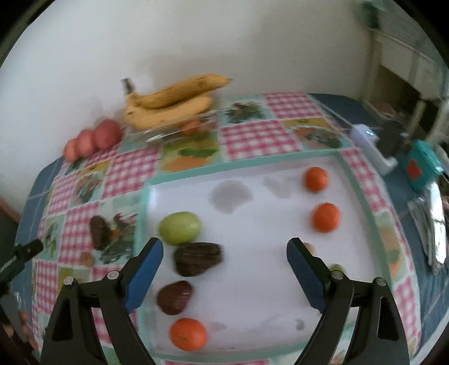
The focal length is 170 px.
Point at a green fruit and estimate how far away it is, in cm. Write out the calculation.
Location: (180, 227)
Edge pixels: (176, 212), (183, 242)
Size in pixels = sqrt((183 - 176)**2 + (242 - 212)**2) = 31 px
Real size ~ 3.4 cm
Depth = focal length * real size / size in pixels = 170 * 3.4 / 31 = 18.6 cm
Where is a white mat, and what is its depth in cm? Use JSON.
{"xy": [261, 281], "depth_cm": 16.6}
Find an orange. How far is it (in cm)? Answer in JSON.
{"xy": [188, 334], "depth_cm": 11.9}
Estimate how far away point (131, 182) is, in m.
0.268
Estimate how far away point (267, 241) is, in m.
0.189
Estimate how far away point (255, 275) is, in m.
0.170
